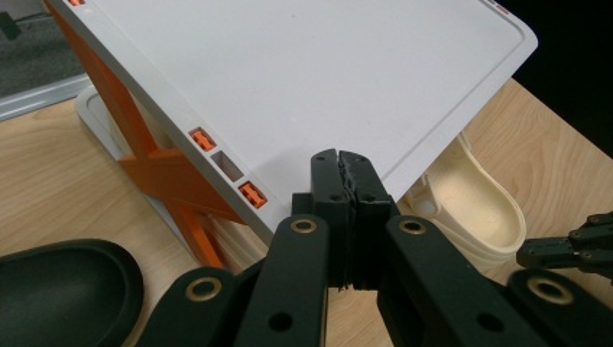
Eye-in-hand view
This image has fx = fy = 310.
Tell me the distance from the viewpoint to the surface at (379, 140). I need it in inches.

5.2

Could you estimate how far the clog @ (469, 210) is from the camera in inches?

10.7

For my depth test, please say which of the surface at (284, 78) and the surface at (365, 16) is the farther object.

surface at (365, 16)

